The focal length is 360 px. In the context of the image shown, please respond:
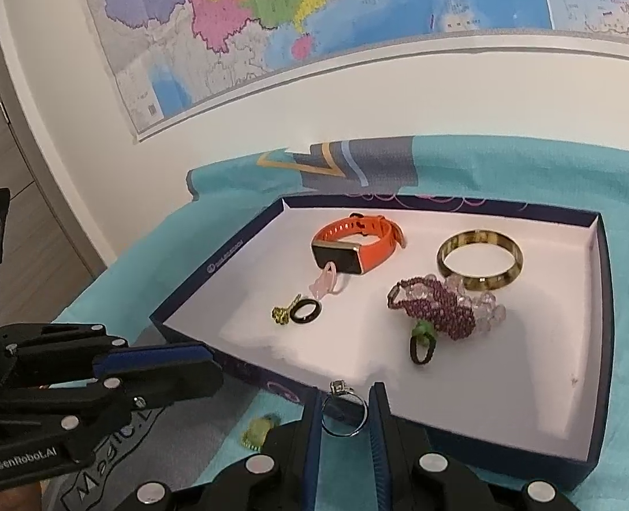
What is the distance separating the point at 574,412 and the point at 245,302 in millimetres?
245

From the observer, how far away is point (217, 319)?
0.909 feet

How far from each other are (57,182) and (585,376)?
61.86 inches

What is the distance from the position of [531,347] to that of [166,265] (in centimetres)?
39.4

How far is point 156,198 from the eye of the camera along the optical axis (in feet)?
2.691

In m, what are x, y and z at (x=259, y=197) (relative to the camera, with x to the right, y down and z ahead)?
(-0.081, -0.086, 0.507)

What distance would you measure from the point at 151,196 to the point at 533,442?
90.4cm

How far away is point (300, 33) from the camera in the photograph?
0.370 m

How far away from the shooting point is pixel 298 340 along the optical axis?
0.229m

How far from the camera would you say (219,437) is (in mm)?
185

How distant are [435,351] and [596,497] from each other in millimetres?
119

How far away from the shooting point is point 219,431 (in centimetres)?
18.8

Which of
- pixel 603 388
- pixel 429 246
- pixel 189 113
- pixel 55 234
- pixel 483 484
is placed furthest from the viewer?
pixel 55 234

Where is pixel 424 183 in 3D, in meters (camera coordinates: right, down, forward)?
(0.120, -0.082, 0.376)

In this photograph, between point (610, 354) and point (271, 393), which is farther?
point (271, 393)

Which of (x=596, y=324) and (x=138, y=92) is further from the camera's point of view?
(x=138, y=92)

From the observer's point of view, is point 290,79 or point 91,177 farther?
point 91,177

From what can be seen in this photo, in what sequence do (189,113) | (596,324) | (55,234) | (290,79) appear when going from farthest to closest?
(55,234) > (189,113) > (290,79) > (596,324)

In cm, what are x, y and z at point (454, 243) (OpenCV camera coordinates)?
(10.4, -1.1, 25.1)

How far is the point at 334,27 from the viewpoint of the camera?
344 mm

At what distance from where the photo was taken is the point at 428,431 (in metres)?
0.123

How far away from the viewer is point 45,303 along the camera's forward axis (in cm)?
109.4

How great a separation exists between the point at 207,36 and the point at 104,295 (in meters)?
0.395
